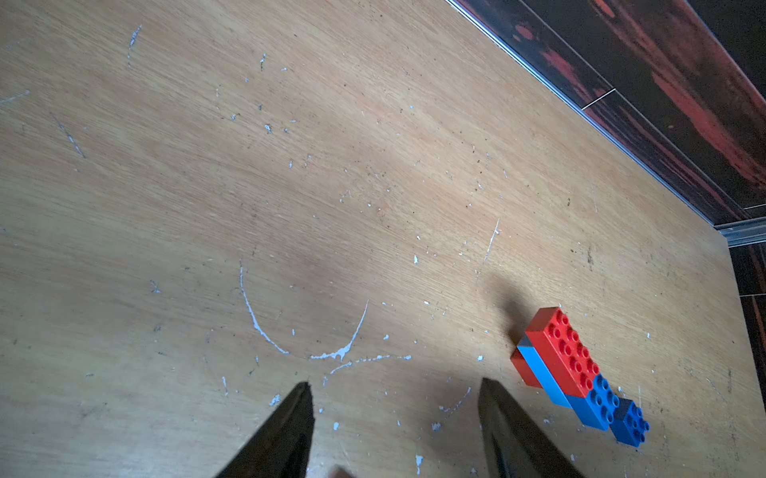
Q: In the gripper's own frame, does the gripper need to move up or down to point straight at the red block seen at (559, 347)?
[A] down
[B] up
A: A
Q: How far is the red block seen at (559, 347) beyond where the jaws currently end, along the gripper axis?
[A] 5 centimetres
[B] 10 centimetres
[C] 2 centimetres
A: B
